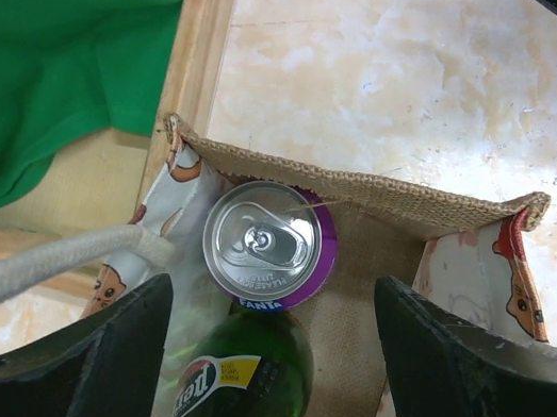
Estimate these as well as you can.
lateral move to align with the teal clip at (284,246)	not found
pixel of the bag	(383,197)
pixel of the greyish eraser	no greyish eraser visible
